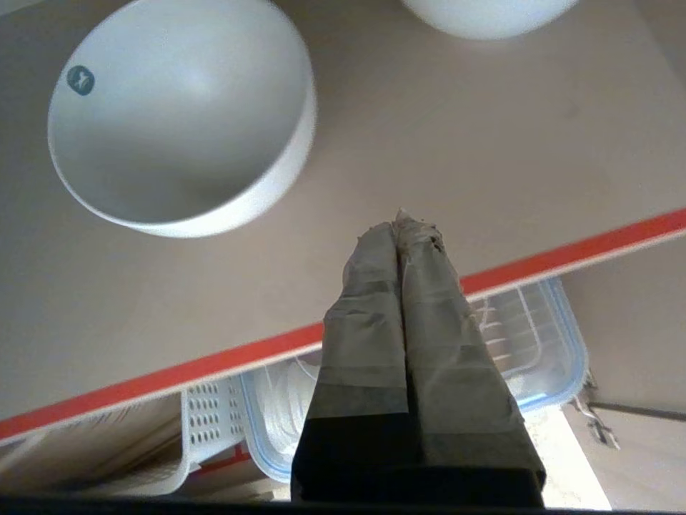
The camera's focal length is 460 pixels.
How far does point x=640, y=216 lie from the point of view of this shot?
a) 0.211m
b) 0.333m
a
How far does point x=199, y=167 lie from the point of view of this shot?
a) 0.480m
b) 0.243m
b
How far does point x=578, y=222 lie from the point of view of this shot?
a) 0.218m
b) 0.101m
a
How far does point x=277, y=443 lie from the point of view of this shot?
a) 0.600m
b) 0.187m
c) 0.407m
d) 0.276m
c
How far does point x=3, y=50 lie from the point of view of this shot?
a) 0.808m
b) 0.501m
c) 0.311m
c
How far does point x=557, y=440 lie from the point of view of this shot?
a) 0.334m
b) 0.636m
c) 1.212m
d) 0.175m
b
